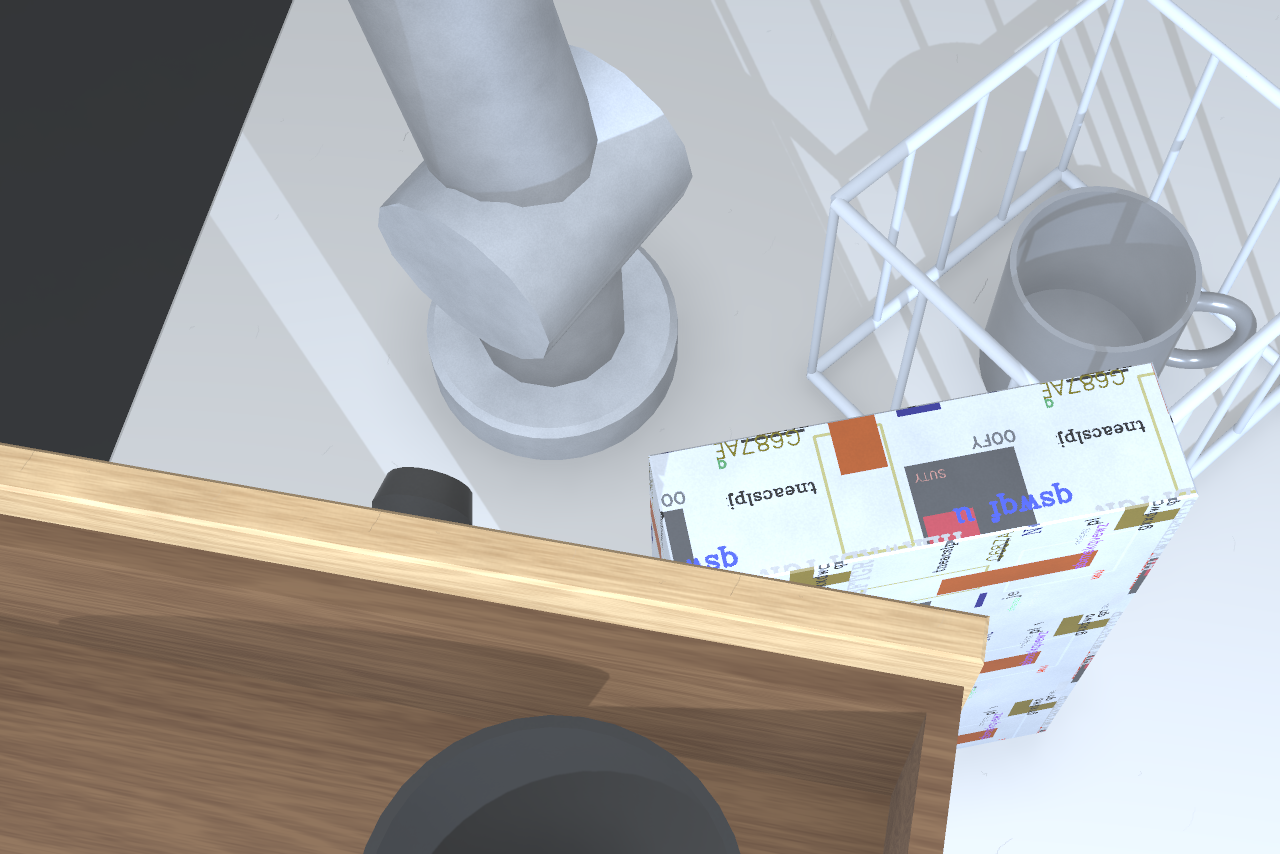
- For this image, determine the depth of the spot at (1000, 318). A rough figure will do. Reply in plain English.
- 93 cm, roughly.
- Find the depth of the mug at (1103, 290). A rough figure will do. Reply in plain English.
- I'd estimate 100 cm.
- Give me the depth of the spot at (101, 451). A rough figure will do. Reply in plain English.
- It's roughly 198 cm from the lens.
